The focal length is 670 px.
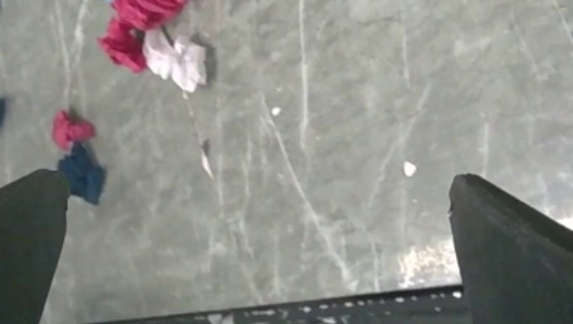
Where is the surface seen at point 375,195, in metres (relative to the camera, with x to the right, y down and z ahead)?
(0.056, 0.021, 0.426)

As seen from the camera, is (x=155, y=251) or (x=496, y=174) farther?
(x=155, y=251)

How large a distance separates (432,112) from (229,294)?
0.784 feet

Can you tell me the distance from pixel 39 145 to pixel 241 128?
29.0cm

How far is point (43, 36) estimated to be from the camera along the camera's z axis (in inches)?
24.74

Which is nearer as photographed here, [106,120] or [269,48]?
[269,48]

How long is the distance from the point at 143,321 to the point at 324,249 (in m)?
0.24

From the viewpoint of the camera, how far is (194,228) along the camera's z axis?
548 mm

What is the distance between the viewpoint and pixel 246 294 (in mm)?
525

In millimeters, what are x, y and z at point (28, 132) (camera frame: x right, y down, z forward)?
(-268, -31, 688)

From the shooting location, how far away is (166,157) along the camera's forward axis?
1.810 ft

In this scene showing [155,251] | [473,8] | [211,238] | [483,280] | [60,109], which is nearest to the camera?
[483,280]

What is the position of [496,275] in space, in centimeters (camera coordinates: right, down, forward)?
(3.6, 1.9, 11.7)

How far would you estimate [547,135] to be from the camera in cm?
34.8

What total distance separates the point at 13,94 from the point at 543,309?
0.68 m

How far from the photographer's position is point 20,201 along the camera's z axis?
12.5 cm

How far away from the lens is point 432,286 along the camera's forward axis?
415 millimetres

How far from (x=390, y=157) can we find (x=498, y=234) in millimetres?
298

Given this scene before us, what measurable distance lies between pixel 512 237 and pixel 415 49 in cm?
28.8

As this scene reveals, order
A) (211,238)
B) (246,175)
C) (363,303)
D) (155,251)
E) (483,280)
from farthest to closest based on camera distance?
(155,251)
(211,238)
(246,175)
(363,303)
(483,280)

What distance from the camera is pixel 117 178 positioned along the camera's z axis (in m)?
0.60

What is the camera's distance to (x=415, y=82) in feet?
1.28

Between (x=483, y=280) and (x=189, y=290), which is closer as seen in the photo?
(x=483, y=280)
